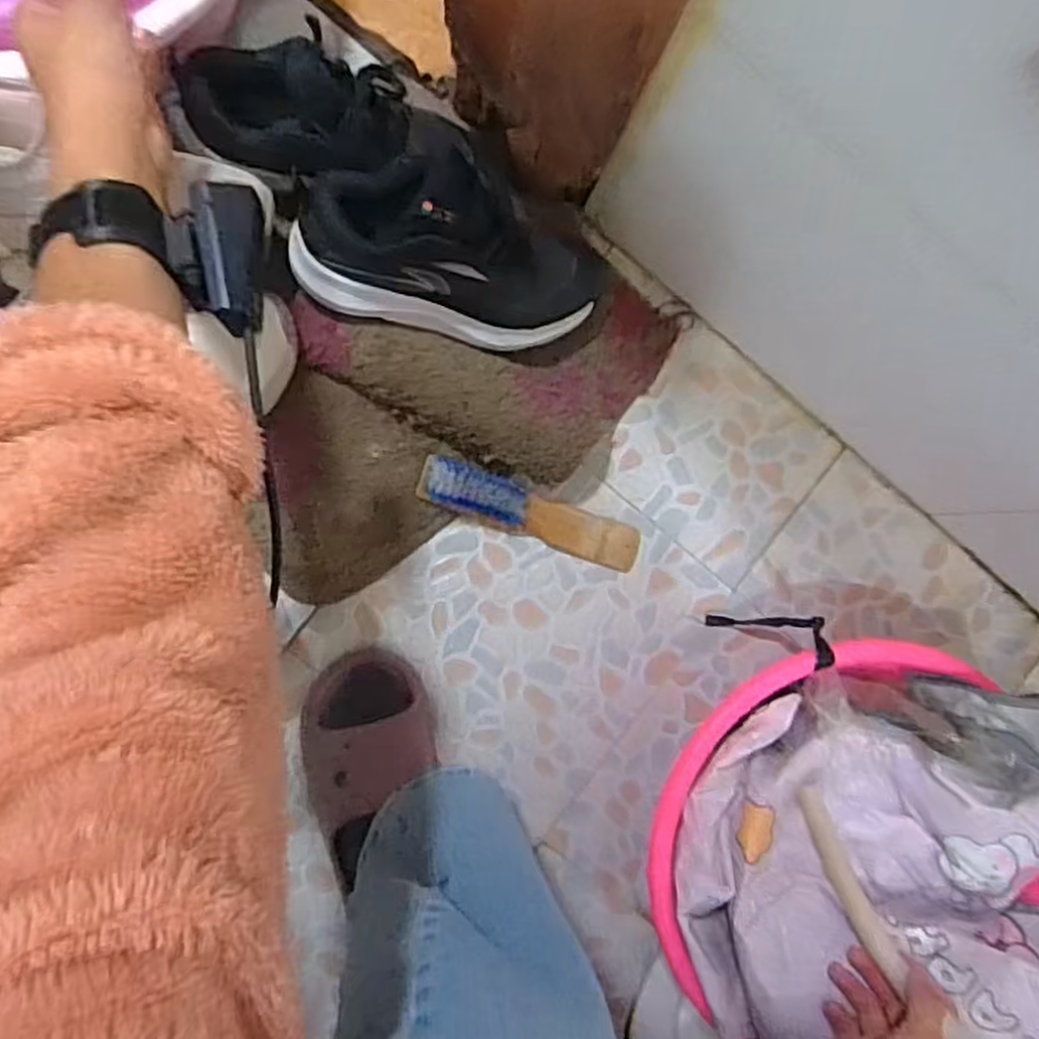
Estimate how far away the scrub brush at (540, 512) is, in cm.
72.3
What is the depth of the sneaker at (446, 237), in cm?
61.6
